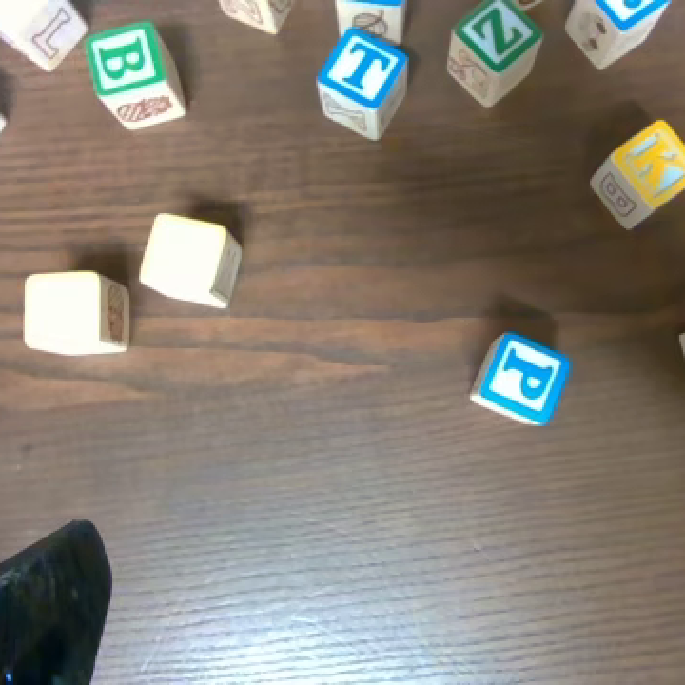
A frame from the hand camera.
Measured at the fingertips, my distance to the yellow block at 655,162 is 0.229 meters.
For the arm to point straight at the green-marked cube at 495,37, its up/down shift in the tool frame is 0.080 meters up.
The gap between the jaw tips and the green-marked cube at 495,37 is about 0.245 meters.
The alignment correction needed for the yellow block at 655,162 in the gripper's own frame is 0.105 meters right and 0.031 meters up.
